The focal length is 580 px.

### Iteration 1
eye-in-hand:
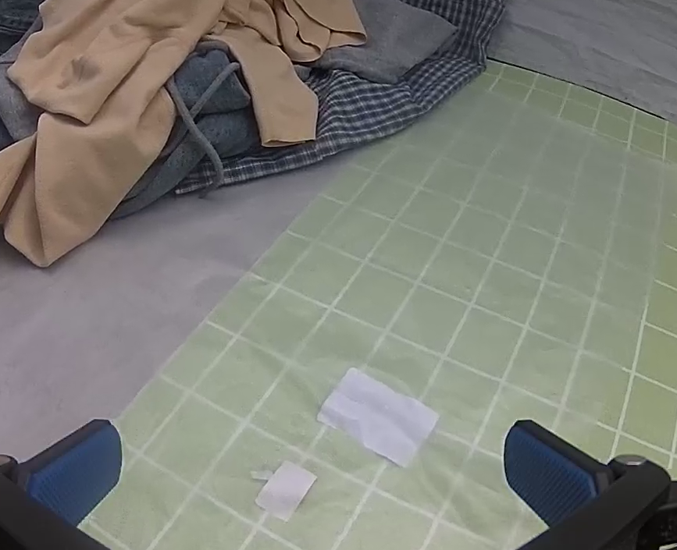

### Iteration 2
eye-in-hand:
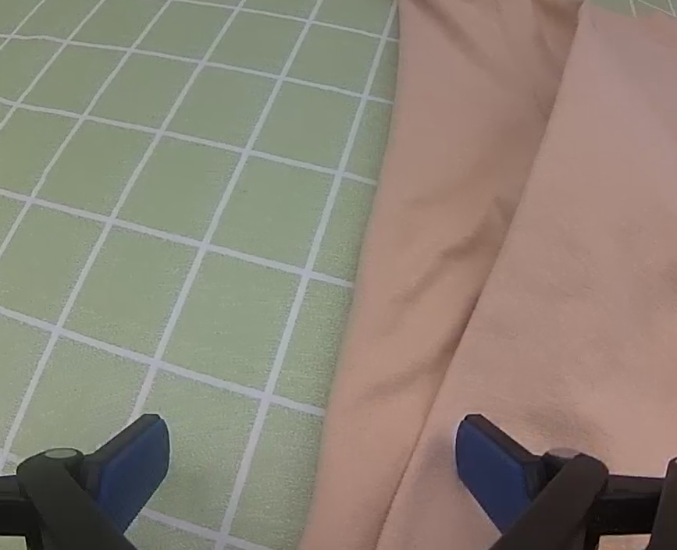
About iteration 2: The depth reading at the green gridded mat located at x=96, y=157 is 21.8 centimetres.
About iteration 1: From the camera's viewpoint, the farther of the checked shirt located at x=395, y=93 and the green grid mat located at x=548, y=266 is the checked shirt.
